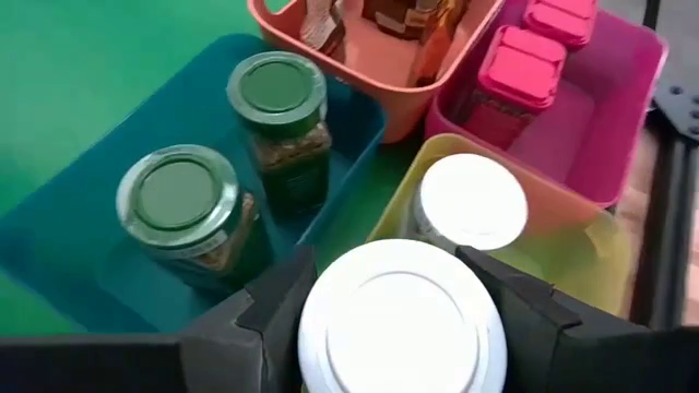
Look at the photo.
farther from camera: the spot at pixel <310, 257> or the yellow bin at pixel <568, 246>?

the yellow bin at pixel <568, 246>

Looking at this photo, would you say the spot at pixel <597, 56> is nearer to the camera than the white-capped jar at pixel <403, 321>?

nope

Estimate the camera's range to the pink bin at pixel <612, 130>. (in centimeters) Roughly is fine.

27 cm

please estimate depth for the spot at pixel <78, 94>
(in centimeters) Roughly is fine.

30 cm

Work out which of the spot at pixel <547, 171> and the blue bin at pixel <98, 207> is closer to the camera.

the blue bin at pixel <98, 207>

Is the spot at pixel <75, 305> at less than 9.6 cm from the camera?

nope

